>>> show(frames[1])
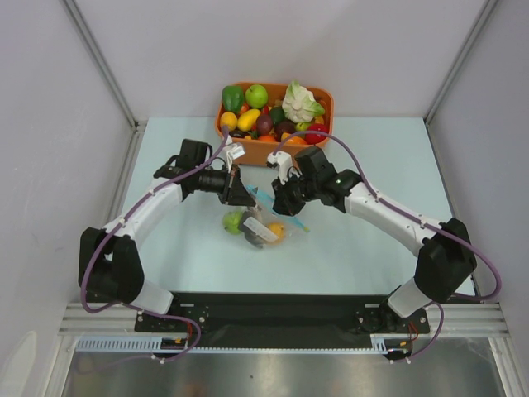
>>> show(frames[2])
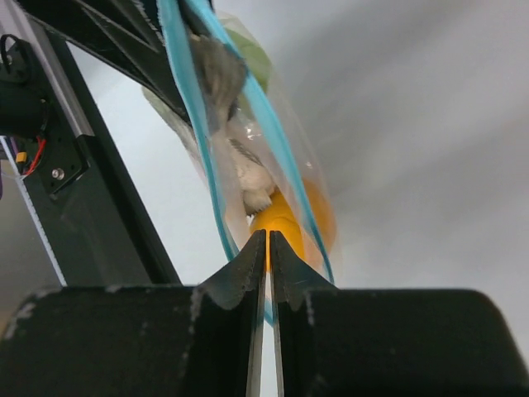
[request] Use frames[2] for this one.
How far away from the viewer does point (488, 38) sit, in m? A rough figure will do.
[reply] About 0.24 m
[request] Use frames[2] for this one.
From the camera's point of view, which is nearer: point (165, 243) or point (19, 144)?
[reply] Point (165, 243)
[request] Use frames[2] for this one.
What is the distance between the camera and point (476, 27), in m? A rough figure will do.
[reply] About 0.24 m
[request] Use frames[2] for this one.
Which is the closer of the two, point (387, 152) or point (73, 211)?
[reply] Point (387, 152)
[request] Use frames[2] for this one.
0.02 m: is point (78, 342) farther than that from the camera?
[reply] Yes
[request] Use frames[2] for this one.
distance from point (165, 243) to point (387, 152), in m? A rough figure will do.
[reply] About 0.25 m
